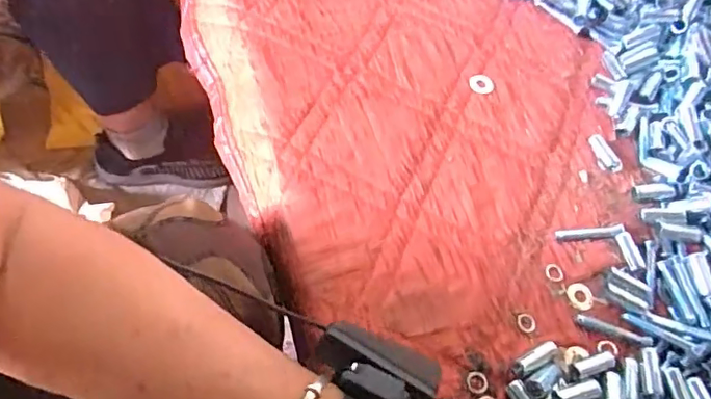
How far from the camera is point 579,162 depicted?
0.509 m

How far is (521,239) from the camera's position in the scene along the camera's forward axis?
46.5cm

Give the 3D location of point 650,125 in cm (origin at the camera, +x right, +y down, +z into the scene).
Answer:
(27.0, -6.8, 53.4)

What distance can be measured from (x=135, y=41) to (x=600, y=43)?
54.6 cm

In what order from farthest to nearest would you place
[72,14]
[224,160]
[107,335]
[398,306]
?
[72,14]
[224,160]
[398,306]
[107,335]

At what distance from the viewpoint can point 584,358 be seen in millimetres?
415

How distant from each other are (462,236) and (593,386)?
0.140 metres

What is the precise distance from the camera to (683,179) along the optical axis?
496mm

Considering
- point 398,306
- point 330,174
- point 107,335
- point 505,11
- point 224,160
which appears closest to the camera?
point 107,335

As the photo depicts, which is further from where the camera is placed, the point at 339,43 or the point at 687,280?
the point at 339,43

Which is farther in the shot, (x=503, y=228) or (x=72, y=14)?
(x=72, y=14)

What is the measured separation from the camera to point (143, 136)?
845 millimetres

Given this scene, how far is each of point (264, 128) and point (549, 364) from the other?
281mm

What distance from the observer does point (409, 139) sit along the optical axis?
0.489 metres

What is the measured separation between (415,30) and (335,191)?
196 mm

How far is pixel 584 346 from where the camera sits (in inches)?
16.77

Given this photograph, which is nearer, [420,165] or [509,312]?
[509,312]

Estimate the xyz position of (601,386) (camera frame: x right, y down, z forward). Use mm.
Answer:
(171, 130, 405)

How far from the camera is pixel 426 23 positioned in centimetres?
55.9

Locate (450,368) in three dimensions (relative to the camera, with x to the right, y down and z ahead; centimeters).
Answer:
(6.6, 11.8, 40.5)

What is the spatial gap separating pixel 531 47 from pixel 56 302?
46.5 centimetres

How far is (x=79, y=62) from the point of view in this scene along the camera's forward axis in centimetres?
72.5

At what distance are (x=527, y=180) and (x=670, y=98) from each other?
17.6 centimetres
